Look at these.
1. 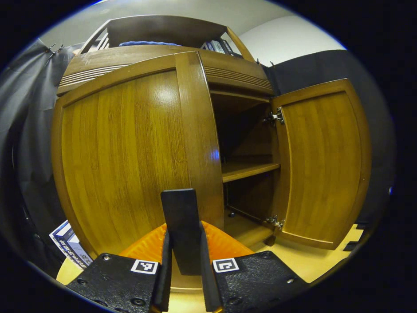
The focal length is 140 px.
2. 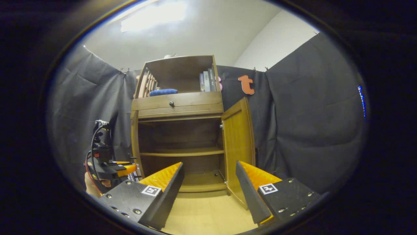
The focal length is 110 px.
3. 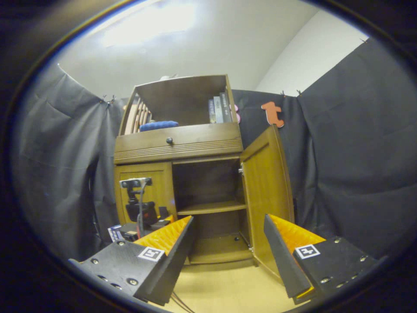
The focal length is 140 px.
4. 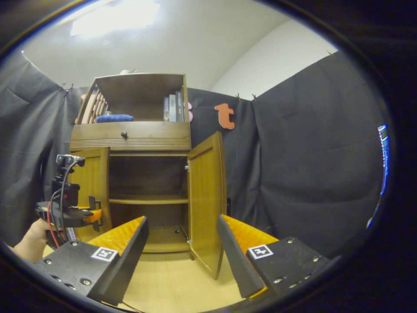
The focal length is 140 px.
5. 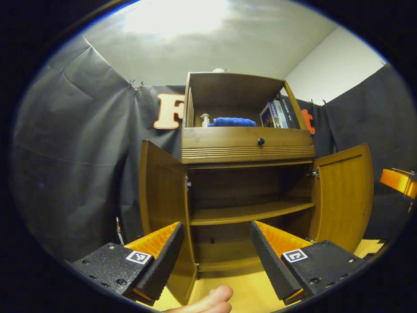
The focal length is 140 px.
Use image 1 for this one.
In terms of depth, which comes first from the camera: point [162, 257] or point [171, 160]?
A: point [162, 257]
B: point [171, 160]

A: point [162, 257]

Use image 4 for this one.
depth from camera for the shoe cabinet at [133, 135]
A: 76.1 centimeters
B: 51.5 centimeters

B: 51.5 centimeters

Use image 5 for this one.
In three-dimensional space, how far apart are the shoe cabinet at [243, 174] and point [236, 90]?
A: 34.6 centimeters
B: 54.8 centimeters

B: 54.8 centimeters

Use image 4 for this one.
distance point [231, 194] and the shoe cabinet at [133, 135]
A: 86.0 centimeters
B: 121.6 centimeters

A: 86.0 centimeters

